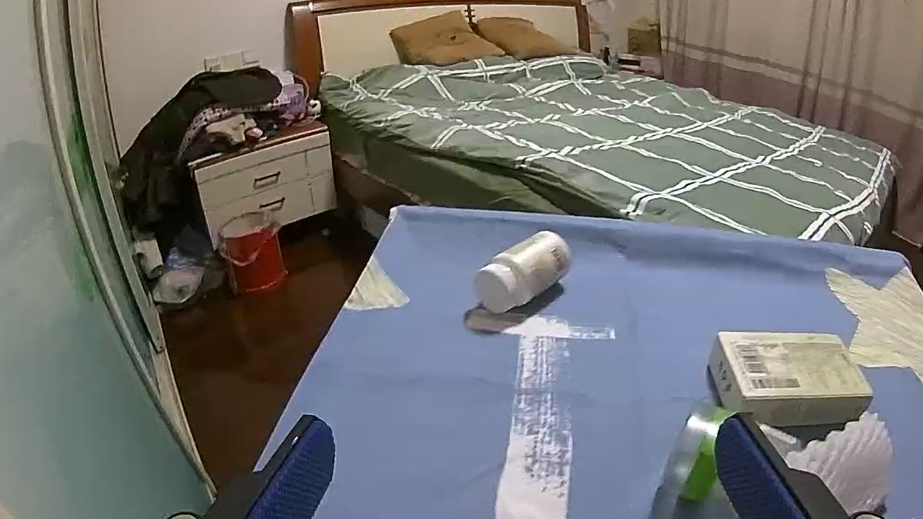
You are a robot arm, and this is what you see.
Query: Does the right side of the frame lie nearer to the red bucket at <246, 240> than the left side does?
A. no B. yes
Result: A.
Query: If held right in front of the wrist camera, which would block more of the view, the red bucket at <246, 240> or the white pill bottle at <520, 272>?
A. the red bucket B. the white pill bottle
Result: A.
